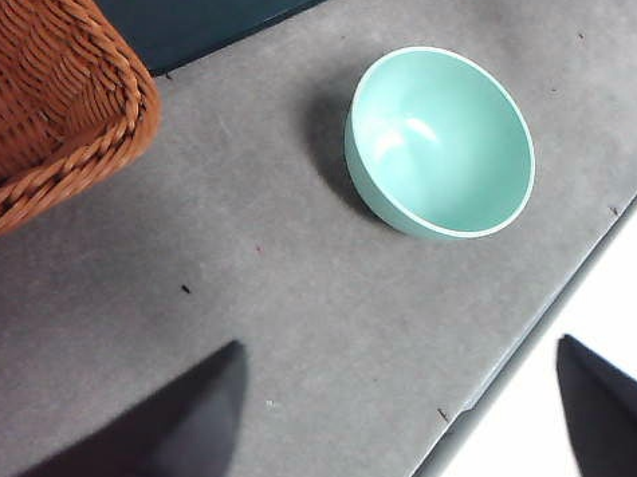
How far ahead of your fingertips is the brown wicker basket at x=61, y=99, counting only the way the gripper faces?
Still 7.3 in.
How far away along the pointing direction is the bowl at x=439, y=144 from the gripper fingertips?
11.4 in forward.
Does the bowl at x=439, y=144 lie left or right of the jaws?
I'd say right.
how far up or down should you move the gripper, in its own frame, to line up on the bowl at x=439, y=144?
Shift 1.2 in down.
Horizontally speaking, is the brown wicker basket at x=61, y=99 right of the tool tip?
nope
